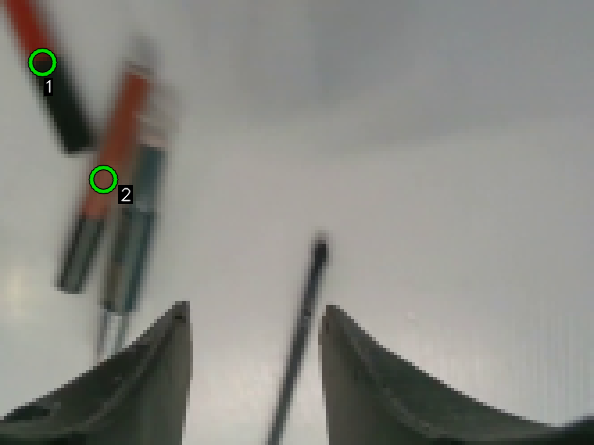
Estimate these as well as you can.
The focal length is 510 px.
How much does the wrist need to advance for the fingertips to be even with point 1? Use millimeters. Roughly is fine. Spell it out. Ninety-nine millimetres.
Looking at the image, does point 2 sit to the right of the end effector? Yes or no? No.
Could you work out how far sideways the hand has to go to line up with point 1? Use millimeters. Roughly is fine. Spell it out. Left by eighty-three millimetres.
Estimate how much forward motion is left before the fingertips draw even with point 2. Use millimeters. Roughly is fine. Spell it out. Seventy-two millimetres.
